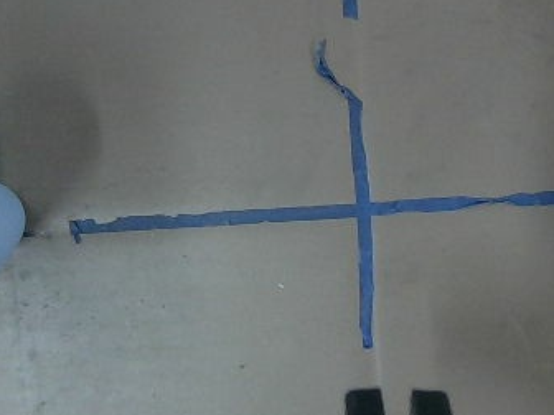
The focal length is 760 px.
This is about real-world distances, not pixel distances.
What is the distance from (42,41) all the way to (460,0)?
290 mm

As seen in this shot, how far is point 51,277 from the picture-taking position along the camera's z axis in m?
0.563

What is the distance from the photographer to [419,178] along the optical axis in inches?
20.89

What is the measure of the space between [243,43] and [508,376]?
1.001 feet

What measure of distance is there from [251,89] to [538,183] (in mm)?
212

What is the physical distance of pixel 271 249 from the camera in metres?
0.547

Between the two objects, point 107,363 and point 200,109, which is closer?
point 200,109

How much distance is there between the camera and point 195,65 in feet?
1.737

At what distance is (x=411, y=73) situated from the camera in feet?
1.703

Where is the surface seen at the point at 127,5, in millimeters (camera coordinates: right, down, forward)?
(-102, -139, 527)

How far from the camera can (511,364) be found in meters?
0.548

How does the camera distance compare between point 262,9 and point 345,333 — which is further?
point 345,333

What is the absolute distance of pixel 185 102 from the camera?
0.535 meters

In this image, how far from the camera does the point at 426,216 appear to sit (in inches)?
21.05

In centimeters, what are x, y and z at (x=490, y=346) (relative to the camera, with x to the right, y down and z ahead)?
(15.4, 10.1, 54.7)

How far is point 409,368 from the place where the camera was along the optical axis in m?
0.554

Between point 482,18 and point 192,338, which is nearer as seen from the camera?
point 482,18

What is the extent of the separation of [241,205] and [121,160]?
90 mm

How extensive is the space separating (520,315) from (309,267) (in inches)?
6.13

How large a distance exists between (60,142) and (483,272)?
12.31 inches

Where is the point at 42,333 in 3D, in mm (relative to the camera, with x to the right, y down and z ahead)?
(-167, 90, 571)
